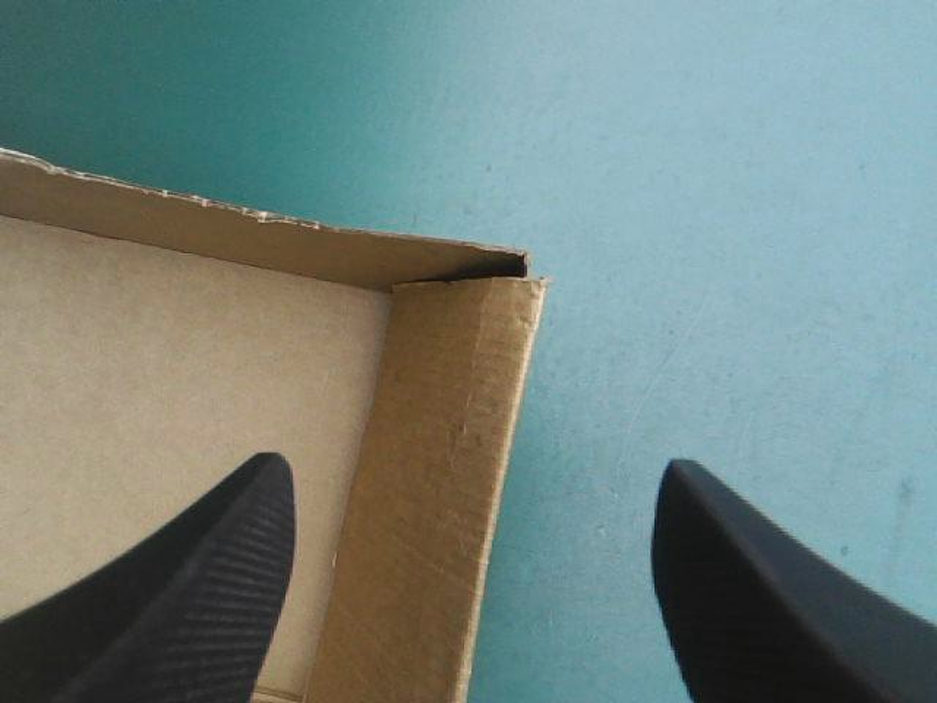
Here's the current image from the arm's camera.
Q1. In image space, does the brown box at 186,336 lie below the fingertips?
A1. no

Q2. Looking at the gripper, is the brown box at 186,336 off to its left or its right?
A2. left

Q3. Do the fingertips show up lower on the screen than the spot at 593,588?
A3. no

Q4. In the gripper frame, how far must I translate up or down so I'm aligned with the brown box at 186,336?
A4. 37 mm down

